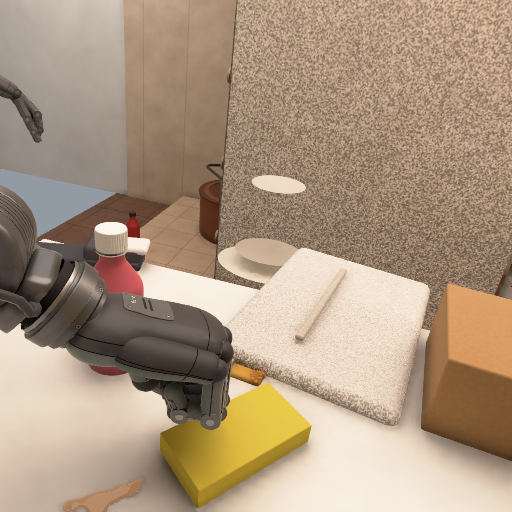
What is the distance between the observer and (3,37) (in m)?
3.081

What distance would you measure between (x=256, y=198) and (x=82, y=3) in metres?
2.012

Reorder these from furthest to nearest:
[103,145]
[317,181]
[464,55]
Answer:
1. [103,145]
2. [317,181]
3. [464,55]

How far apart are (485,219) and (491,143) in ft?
0.920

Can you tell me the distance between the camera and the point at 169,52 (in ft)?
9.231

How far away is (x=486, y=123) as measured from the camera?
5.024ft

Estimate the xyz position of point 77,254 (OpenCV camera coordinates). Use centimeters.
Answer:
(-28.4, -0.2, 71.2)

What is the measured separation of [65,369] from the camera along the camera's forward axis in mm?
504

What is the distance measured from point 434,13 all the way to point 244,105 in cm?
70.8

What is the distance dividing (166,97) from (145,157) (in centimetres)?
45.4

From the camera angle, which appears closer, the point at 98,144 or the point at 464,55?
the point at 464,55

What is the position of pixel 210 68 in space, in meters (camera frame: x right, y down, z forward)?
(-0.284, -1.169, 2.790)

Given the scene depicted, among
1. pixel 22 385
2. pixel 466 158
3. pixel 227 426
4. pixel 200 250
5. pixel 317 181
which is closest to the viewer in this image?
pixel 227 426

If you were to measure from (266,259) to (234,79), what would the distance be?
75.9cm

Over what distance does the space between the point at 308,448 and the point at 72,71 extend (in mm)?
3259

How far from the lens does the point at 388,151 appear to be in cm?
165.2

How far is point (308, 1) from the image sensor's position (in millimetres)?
1516

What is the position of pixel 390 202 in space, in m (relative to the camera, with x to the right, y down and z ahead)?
(0.520, -0.207, 1.729)

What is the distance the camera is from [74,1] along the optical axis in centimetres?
285.3

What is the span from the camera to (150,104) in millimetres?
2990

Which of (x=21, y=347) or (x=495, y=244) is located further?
(x=495, y=244)

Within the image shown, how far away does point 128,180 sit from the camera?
3278 mm

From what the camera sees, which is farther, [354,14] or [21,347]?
[354,14]
